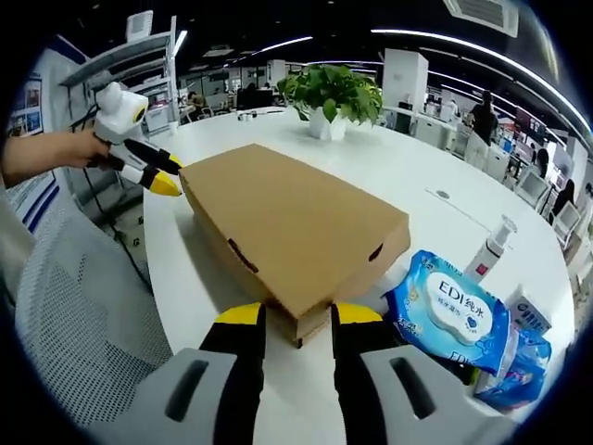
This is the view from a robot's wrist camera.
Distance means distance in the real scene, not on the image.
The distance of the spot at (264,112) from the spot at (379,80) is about 17.1 ft.
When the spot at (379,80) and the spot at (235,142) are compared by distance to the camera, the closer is the spot at (235,142).
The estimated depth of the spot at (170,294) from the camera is 0.6 ft.
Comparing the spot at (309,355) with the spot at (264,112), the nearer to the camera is the spot at (309,355).
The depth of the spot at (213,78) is 16.1 ft.
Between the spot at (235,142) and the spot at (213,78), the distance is 21.9 ft.
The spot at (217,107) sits 16.0 ft from the camera.
